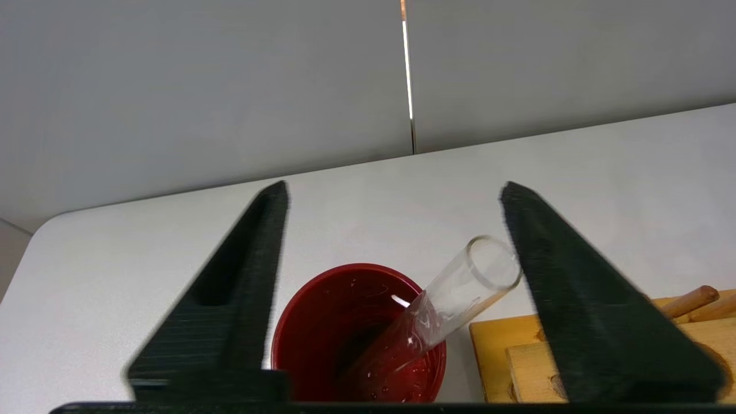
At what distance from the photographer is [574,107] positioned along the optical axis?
1.018 ft

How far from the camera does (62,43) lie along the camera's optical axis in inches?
9.01

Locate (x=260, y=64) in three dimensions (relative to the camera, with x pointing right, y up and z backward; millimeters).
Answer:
(-71, 96, -255)

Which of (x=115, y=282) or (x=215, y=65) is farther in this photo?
(x=115, y=282)

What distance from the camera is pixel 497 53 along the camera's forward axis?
0.862ft

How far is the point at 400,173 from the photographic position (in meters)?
0.326

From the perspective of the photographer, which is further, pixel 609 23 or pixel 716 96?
pixel 716 96

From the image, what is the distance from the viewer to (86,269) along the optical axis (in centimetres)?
32.8

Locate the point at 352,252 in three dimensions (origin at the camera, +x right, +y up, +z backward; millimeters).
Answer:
(-9, -38, -295)

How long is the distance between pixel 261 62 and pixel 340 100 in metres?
0.064

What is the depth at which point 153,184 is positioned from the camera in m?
0.349

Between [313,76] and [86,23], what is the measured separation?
0.139 meters

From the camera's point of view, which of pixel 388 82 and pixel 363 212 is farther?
pixel 363 212

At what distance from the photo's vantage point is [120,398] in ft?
0.865

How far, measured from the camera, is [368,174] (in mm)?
331

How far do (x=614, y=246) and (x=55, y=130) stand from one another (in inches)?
16.86

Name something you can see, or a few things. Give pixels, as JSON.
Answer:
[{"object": "empty clear tube", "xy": [448, 298]}]

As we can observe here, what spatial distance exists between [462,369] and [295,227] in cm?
16.7
